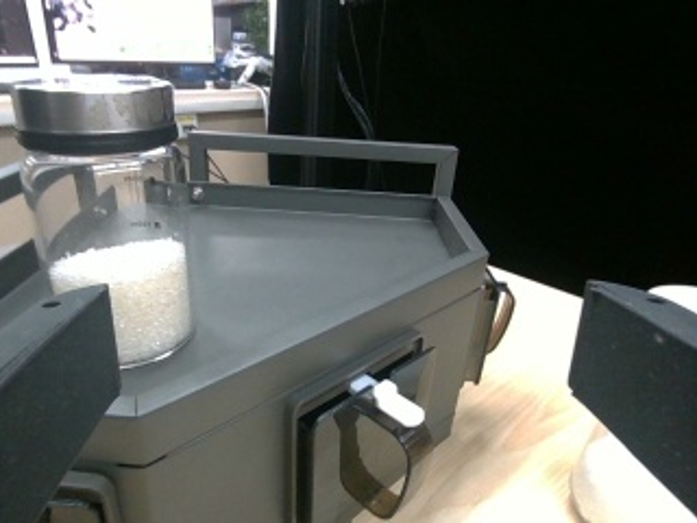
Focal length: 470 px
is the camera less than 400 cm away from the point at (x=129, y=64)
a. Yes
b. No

a

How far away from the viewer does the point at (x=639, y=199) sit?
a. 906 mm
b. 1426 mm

a

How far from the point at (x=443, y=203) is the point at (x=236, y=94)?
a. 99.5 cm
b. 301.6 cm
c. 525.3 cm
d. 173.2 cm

d

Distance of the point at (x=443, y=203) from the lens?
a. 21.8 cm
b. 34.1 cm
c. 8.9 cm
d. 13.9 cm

b

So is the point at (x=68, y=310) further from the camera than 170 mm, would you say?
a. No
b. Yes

a

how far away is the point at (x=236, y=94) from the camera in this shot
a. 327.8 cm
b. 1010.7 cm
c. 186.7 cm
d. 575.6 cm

c

